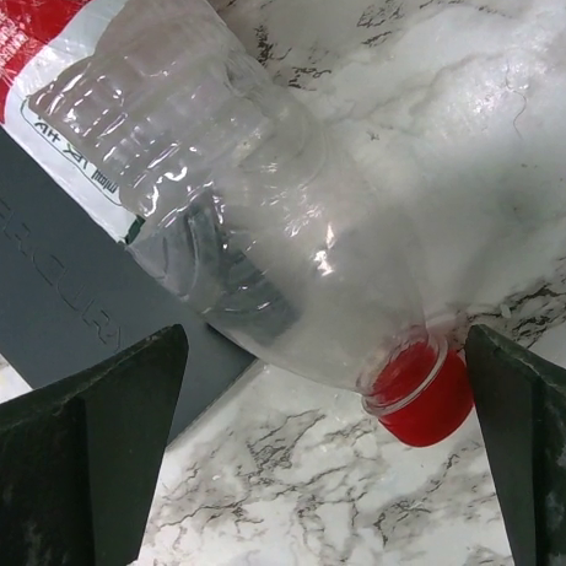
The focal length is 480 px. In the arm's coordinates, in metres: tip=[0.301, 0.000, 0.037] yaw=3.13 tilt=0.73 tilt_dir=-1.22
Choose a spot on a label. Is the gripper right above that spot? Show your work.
Label: at (15, 28)
Where the gripper would land: (323, 337)
Error right in the picture ≈ -0.055 m
Error up in the picture ≈ 0.082 m
Picture right, in the arm's axes = (cos(yaw), sin(yaw)) = (cos(3.13), sin(3.13)) = (-1.000, 0.012)
Picture up, in the arm's axes = (-sin(yaw), cos(yaw)) = (-0.012, -1.000)
Move = error right × picture right + error up × picture up = -0.055 × (-1.000, 0.012) + 0.082 × (-0.012, -1.000) = (0.054, -0.083) m
New position = tip + move = (0.301, 0.000) + (0.054, -0.083) = (0.355, -0.083) m
Length of the move = √(0.054² + (-0.083)²) = 0.099 m
Lined up (within 0.02 m)? 0.099 ≥ 0.02, so no
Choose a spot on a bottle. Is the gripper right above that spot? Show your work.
Bottle: at (267, 231)
Where the gripper would land: (323, 337)
Error right in the picture ≈ -0.007 m
Error up in the picture ≈ 0.035 m
Picture right, in the arm's axes = (cos(yaw), sin(yaw)) = (cos(3.13), sin(3.13)) = (-1.000, 0.012)
Picture up, in the arm's axes = (-sin(yaw), cos(yaw)) = (-0.012, -1.000)
Move = error right × picture right + error up × picture up = -0.007 × (-1.000, 0.012) + 0.035 × (-0.012, -1.000) = (0.007, -0.035) m
New position = tip + move = (0.301, 0.000) + (0.007, -0.035) = (0.308, -0.035) m
Length of the move = √(0.007² + (-0.035)²) = 0.036 m
Lined up (within 0.02 m)? 0.036 ≥ 0.02, so no
